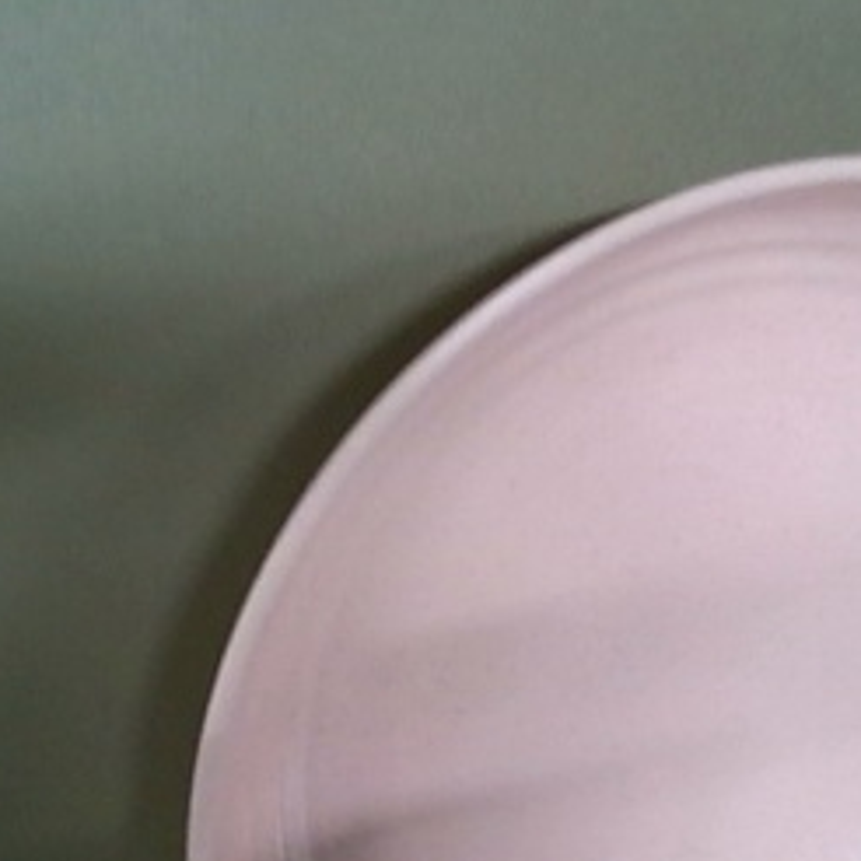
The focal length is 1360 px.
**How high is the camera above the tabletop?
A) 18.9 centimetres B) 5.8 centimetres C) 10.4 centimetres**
A

